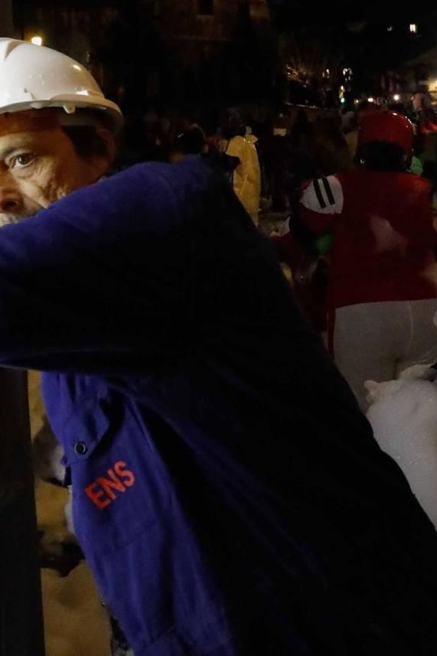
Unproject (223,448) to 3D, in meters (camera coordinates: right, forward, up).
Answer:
(0.01, 1.59, -0.18)

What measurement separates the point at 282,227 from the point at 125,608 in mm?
7360

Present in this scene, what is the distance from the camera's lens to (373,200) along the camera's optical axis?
499 centimetres

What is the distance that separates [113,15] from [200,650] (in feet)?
136

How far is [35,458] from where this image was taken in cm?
410

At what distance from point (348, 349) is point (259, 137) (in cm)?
1370

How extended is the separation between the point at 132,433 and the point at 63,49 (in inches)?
1585

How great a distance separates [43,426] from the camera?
15.3 ft

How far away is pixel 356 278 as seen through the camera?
197 inches

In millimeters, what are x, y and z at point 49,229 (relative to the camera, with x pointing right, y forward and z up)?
(-237, 1369, 138)

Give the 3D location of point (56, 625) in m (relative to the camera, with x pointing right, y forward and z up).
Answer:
(-0.66, 4.15, -1.17)

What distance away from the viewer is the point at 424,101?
25.9 metres

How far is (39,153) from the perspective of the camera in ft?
6.25

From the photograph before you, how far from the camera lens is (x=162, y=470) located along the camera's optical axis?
1.62 meters

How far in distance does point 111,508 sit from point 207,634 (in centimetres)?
24

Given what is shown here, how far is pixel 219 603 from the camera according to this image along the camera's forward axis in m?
1.62

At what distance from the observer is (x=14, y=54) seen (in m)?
1.94
